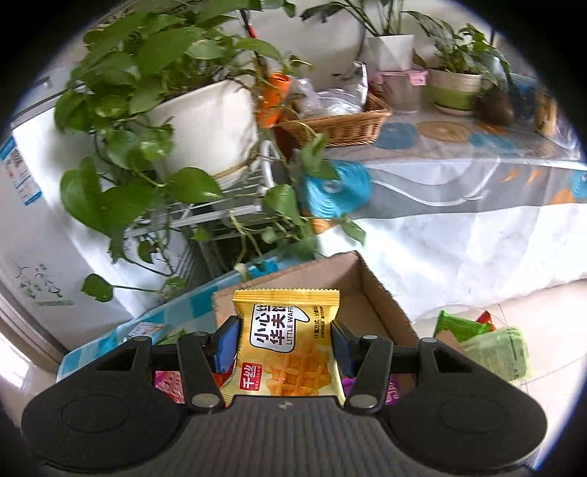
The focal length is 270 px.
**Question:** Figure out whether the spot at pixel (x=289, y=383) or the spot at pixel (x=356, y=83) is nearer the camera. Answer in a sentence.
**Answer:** In this photo, of the spot at pixel (x=356, y=83) and the spot at pixel (x=289, y=383), the one closer to the camera is the spot at pixel (x=289, y=383).

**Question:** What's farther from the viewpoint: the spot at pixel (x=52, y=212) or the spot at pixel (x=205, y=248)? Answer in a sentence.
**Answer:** When the spot at pixel (x=52, y=212) and the spot at pixel (x=205, y=248) are compared by camera distance, the farther is the spot at pixel (x=205, y=248).

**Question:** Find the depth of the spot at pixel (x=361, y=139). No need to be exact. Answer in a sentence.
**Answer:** Looking through the camera, the spot at pixel (x=361, y=139) is about 42 centimetres away.

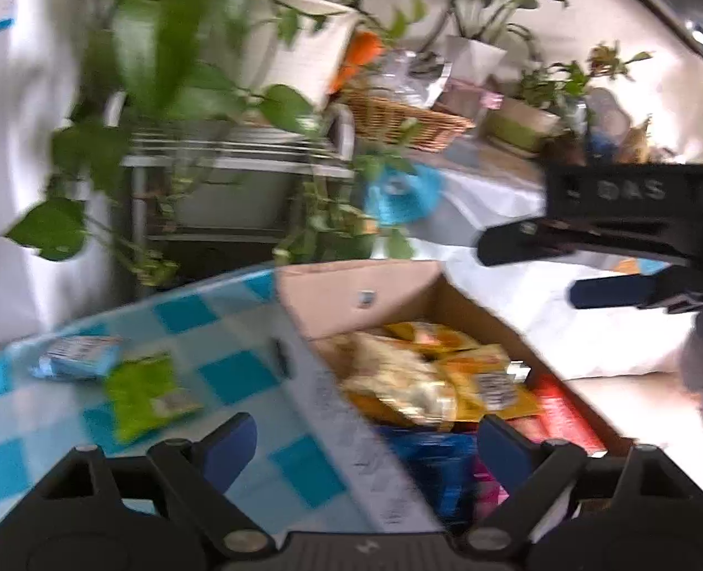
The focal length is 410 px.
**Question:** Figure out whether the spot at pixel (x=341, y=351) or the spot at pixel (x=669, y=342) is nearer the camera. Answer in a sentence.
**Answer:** In this photo, of the spot at pixel (x=669, y=342) and the spot at pixel (x=341, y=351), the one closer to the camera is the spot at pixel (x=341, y=351).

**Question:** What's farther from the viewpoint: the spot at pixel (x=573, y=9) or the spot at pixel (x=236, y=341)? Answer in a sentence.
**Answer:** When the spot at pixel (x=573, y=9) and the spot at pixel (x=236, y=341) are compared by camera distance, the farther is the spot at pixel (x=573, y=9).

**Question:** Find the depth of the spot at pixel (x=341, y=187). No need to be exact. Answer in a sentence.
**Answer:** Looking through the camera, the spot at pixel (x=341, y=187) is about 43 centimetres away.

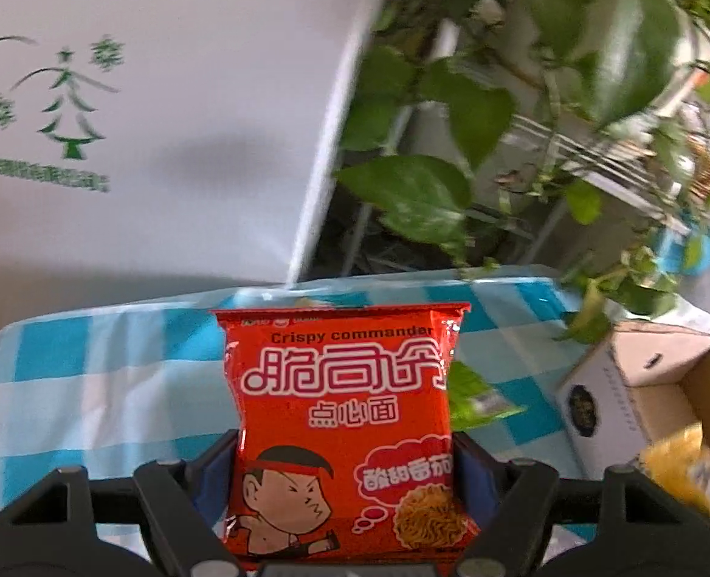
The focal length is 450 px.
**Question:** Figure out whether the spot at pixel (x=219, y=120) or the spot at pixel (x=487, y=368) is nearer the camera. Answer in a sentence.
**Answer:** In this photo, of the spot at pixel (x=487, y=368) and the spot at pixel (x=219, y=120), the one closer to the camera is the spot at pixel (x=219, y=120).

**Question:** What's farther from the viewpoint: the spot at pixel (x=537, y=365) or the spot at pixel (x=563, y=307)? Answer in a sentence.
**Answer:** When the spot at pixel (x=537, y=365) and the spot at pixel (x=563, y=307) are compared by camera distance, the farther is the spot at pixel (x=563, y=307).

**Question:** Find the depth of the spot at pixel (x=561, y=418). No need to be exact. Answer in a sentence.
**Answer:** Looking through the camera, the spot at pixel (x=561, y=418) is about 33 centimetres away.

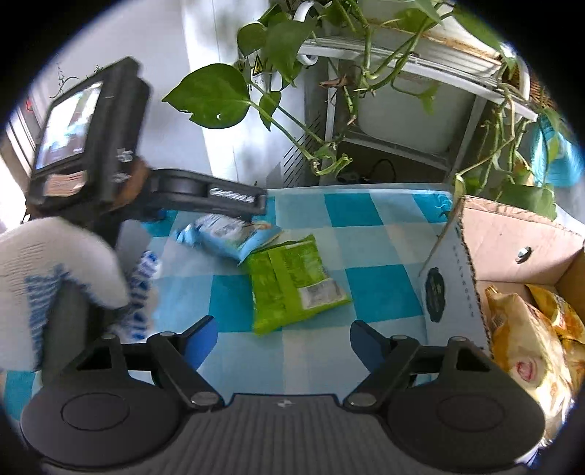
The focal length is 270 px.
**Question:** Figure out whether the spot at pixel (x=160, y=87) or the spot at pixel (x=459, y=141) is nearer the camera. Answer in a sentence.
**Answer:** In this photo, of the spot at pixel (x=459, y=141) and the spot at pixel (x=160, y=87), the one closer to the camera is the spot at pixel (x=160, y=87).

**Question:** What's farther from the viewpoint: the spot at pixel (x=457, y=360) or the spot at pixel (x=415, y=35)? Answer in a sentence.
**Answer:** When the spot at pixel (x=457, y=360) and the spot at pixel (x=415, y=35) are compared by camera distance, the farther is the spot at pixel (x=415, y=35).

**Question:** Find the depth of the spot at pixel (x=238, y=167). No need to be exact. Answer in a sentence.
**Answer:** Looking through the camera, the spot at pixel (x=238, y=167) is about 32 centimetres away.

